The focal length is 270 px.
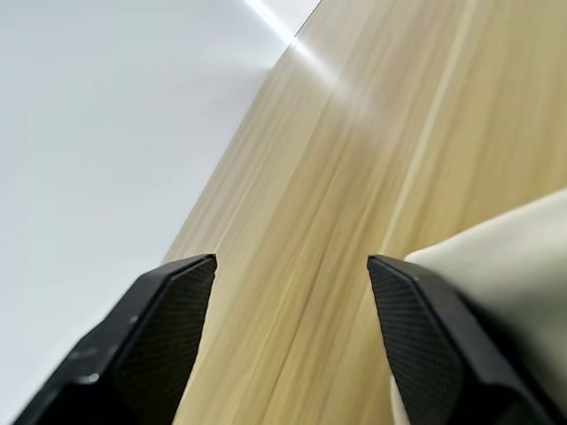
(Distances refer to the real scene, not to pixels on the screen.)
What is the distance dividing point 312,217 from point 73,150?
47.8 centimetres

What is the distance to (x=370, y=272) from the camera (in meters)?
0.094

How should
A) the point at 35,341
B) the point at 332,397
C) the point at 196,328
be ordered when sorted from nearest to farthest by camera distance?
the point at 196,328
the point at 332,397
the point at 35,341

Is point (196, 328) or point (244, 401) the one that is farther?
point (244, 401)

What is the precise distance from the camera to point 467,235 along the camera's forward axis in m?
0.085

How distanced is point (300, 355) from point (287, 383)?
0.017 meters

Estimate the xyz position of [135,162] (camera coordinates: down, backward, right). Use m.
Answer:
(-0.128, -0.512, -0.292)

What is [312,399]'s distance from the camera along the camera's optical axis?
0.440 feet

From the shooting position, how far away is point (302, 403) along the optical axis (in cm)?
13.7

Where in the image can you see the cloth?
(514, 257)

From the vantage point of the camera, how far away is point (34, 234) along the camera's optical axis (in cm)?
43.4

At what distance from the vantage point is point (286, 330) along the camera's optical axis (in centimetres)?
17.3

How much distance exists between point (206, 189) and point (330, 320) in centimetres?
51.6

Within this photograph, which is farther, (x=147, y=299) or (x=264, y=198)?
(x=264, y=198)

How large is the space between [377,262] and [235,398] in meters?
0.156

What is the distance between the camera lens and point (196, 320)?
8.4 cm

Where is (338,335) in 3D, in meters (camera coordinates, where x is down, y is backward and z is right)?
(0.055, -0.139, 0.026)

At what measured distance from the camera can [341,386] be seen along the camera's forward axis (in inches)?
4.91
